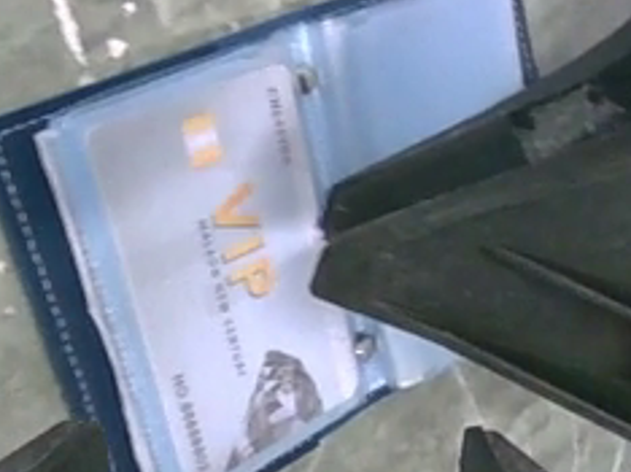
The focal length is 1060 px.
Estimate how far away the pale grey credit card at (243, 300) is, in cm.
25.2
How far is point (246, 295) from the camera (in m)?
0.243
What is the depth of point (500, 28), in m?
0.276
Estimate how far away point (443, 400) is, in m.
0.305
